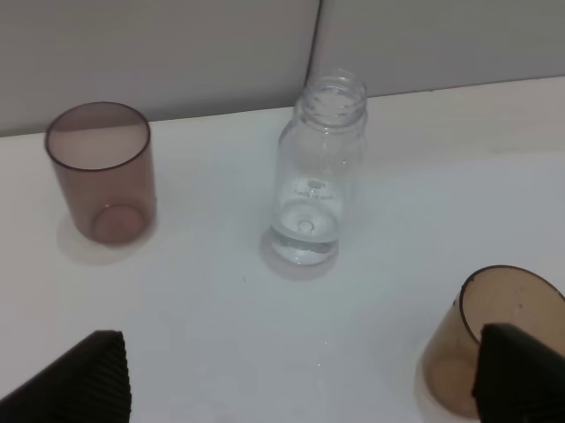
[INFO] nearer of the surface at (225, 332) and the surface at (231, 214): the surface at (225, 332)
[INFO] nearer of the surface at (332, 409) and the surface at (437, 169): the surface at (332, 409)
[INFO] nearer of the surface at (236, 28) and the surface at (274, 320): the surface at (274, 320)
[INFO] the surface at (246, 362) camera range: 37.2cm
